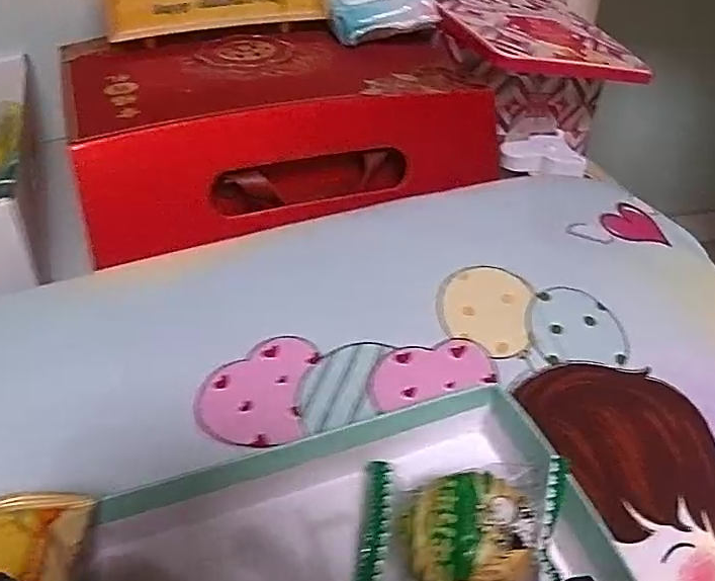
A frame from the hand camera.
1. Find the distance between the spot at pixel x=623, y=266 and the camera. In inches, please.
I'd say 14.4 inches.
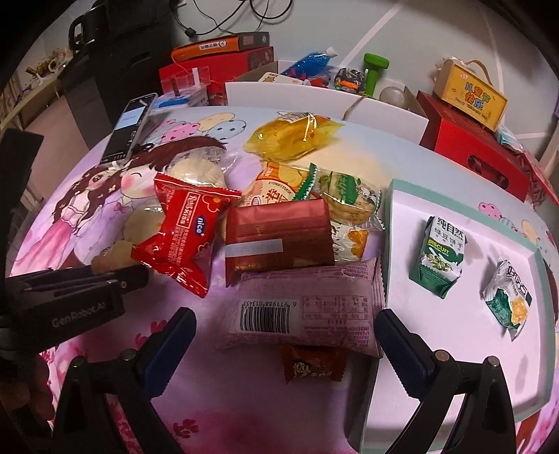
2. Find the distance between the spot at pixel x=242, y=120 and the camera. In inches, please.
I'd say 11.6 inches.
